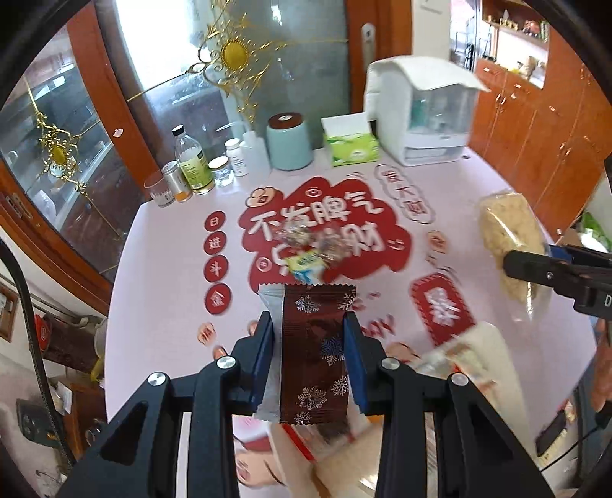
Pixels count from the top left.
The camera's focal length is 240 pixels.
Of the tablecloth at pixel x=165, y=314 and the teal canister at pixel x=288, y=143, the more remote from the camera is the teal canister.
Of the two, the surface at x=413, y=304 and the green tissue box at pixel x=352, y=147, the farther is the green tissue box at pixel x=352, y=147.
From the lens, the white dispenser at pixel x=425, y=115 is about 434 mm away.
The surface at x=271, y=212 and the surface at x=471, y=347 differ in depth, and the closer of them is the surface at x=471, y=347.
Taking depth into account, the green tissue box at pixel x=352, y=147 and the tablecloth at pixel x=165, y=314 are 565 mm apart.
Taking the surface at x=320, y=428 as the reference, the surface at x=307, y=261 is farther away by 148 mm.
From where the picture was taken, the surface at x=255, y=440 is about 260 mm away.
